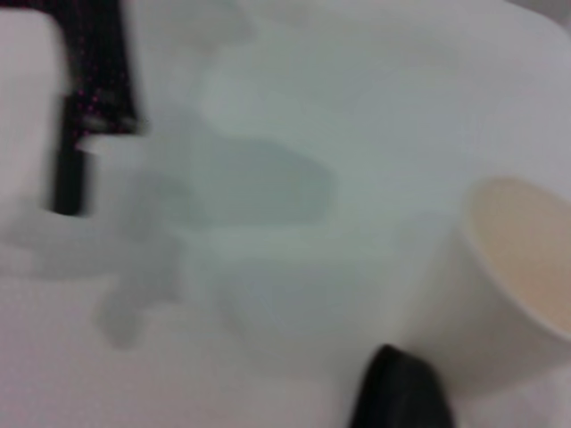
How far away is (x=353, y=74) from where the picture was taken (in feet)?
1.38

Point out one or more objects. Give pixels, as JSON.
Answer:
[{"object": "cup", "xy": [521, 267]}]

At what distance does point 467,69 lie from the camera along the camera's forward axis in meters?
0.49

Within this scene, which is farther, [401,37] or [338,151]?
[401,37]

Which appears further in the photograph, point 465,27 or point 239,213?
point 465,27

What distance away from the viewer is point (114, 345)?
225mm

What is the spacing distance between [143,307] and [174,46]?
0.20m

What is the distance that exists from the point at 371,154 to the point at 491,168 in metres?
0.10

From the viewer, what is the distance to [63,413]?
0.20 metres

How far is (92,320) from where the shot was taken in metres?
0.23

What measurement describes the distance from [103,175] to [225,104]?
100 millimetres

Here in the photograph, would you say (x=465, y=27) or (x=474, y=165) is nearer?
(x=474, y=165)

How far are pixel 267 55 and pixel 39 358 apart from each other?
10.39 inches

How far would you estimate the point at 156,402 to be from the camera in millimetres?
216

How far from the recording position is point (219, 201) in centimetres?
29.2

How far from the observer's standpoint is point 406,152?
1.251 feet

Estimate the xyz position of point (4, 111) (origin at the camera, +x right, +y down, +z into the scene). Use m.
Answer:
(-0.147, -0.054, 0.280)

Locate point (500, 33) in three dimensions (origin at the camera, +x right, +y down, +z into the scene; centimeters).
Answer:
(22.0, -19.2, 57.6)
